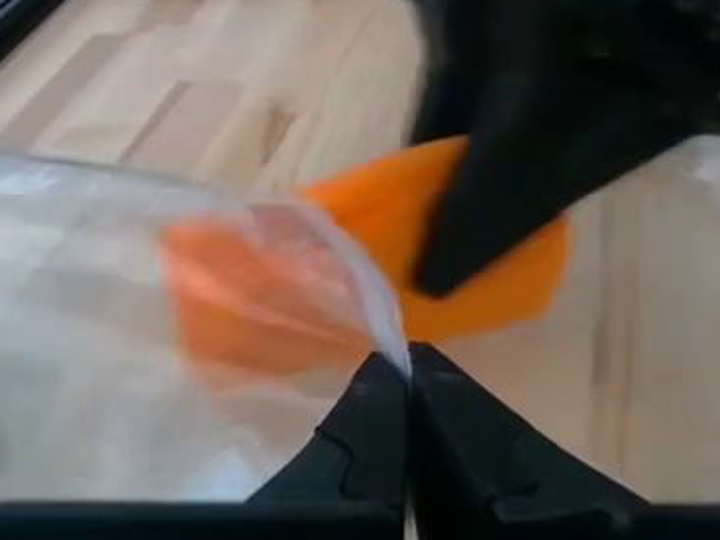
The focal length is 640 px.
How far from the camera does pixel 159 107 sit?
328 millimetres

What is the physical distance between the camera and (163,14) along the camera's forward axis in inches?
15.58

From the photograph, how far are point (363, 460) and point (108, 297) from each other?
0.676 ft

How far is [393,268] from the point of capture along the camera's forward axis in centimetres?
16.0

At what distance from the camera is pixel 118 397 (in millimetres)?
215

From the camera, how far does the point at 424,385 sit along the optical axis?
8.7cm

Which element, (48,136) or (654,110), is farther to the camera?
(48,136)

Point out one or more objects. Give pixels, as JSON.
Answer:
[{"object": "clear plastic bag", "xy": [4, 305]}]

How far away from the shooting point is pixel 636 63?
0.13 meters

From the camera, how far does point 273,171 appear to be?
280mm

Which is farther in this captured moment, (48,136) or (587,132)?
(48,136)

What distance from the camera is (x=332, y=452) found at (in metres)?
0.07

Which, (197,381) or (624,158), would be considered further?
(197,381)

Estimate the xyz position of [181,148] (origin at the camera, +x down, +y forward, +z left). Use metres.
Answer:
(-0.058, 0.302, 0.086)

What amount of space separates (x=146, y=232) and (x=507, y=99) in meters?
0.18

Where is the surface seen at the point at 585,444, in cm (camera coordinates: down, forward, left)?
(5.0, 18.2, -6.4)

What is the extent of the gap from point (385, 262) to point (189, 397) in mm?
93

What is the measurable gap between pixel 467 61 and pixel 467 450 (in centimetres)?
13.1
